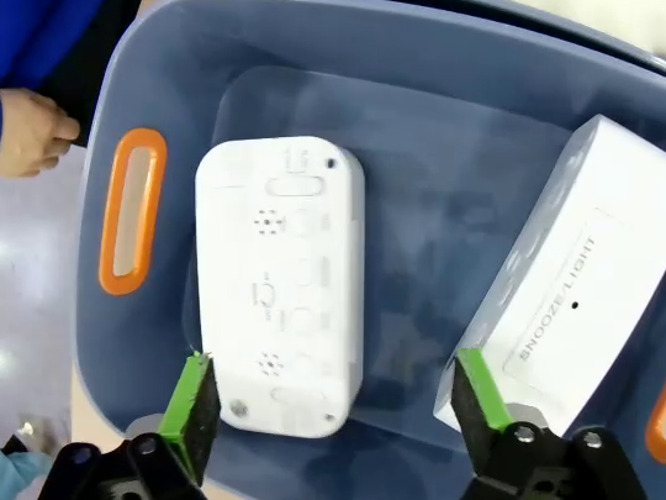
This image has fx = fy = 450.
basket position in the image: (x=437, y=82)
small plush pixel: No small plush visible
